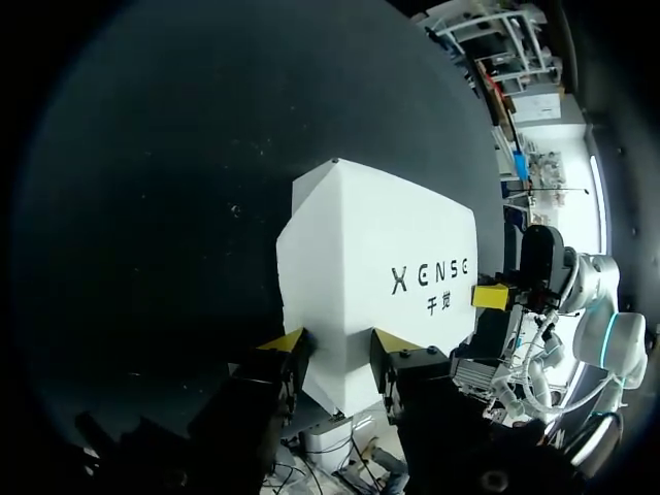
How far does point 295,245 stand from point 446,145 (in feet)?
0.90

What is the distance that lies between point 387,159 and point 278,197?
11.0cm

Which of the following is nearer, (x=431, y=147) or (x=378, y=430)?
(x=431, y=147)

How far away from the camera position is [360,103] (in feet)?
0.52

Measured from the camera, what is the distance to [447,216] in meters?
0.17

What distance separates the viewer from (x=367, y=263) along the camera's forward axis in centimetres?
11.2

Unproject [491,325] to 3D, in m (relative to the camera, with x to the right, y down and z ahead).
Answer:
(0.817, 0.379, 0.917)

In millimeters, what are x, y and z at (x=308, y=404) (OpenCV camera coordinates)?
(-23, 114, 136)

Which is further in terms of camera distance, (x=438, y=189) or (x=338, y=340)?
(x=438, y=189)

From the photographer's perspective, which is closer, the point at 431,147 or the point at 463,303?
the point at 463,303

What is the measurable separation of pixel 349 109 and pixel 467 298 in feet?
0.72

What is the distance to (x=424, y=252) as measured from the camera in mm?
143

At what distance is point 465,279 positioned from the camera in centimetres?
19.7

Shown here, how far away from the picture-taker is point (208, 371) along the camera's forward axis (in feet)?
0.31

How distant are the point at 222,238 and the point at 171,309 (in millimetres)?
47

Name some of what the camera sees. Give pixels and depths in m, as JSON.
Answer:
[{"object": "box", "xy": [392, 237], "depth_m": 0.123}]

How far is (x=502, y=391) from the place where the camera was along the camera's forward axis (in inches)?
42.59

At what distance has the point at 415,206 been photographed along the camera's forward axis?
0.448 ft
